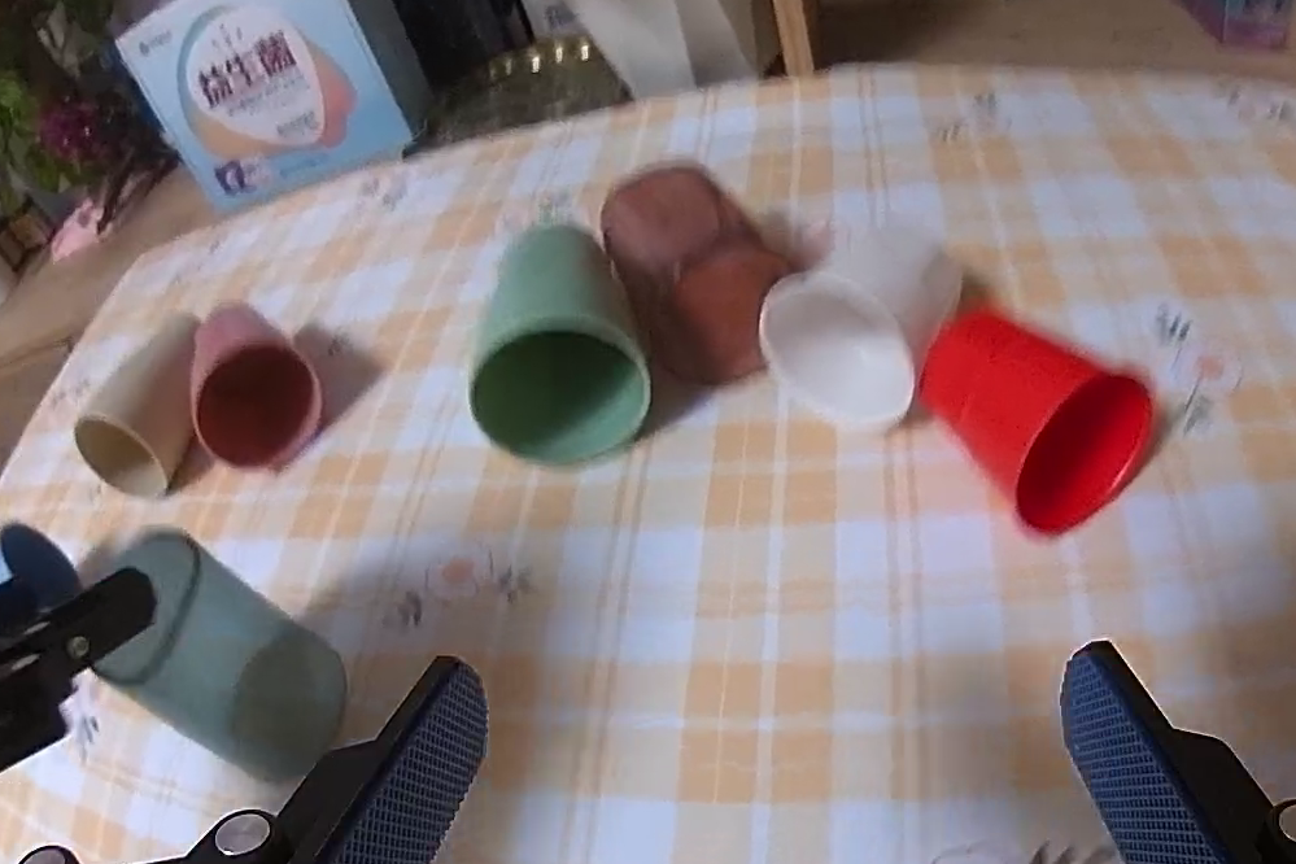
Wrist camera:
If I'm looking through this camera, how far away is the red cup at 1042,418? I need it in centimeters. The depth is 23.1 cm.
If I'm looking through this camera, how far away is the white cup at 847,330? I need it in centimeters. The depth is 30.6 cm.
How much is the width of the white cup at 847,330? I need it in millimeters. I'd say 60 mm.
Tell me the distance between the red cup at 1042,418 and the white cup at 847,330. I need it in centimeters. 9.8 cm
